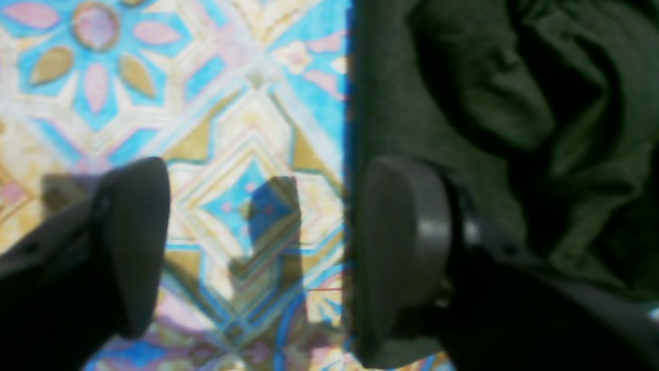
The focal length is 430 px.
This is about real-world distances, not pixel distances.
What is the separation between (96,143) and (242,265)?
0.078m

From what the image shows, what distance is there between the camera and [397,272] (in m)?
0.090

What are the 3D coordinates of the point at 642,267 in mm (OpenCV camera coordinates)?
(148, 40, 217)

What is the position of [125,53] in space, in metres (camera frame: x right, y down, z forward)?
(-0.077, -0.050, 0.155)

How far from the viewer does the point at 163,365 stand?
17.4 centimetres

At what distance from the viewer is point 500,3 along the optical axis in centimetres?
18.5

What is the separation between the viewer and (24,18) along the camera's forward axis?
0.142 metres

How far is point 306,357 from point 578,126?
156 millimetres

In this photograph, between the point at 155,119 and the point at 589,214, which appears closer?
the point at 155,119

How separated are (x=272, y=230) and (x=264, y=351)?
0.189 ft

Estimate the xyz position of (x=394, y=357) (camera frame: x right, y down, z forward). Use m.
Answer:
(0.031, 0.084, 0.207)

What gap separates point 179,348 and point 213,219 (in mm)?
59

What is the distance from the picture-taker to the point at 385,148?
0.184m

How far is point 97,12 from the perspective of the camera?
0.150 metres

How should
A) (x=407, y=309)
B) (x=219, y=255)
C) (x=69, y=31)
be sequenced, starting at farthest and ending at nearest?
1. (x=219, y=255)
2. (x=69, y=31)
3. (x=407, y=309)

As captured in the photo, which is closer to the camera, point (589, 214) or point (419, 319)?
point (419, 319)

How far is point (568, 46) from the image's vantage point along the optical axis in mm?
186

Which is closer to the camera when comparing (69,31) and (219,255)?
(69,31)

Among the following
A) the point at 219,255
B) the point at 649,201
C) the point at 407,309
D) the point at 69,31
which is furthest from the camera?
the point at 649,201

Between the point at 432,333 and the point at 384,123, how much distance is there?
0.107 meters

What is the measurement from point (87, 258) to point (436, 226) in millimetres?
65

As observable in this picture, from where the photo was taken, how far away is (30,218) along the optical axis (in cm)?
14.9

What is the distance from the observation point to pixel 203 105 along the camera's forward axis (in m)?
0.169
